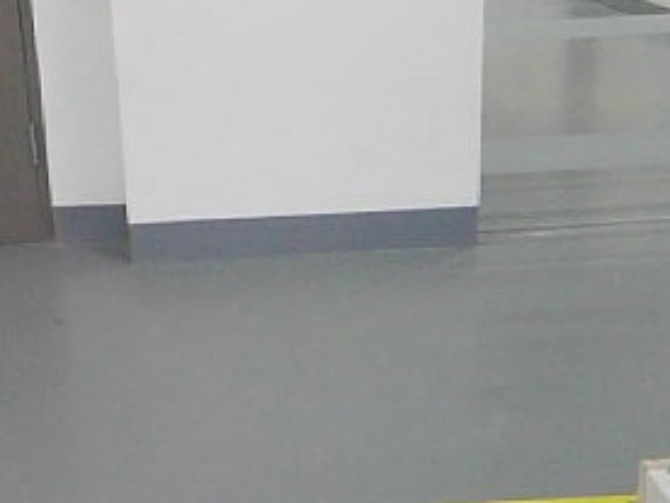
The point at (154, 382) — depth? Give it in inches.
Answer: The point at (154, 382) sits about 98 in away.
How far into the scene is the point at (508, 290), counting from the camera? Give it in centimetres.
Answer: It's about 298 cm away.
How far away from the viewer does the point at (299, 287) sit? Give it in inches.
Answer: That's 119 in.
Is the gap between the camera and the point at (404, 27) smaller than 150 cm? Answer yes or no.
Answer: no
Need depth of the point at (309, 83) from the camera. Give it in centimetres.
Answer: I'd say 319 cm.
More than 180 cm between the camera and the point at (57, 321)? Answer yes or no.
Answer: yes
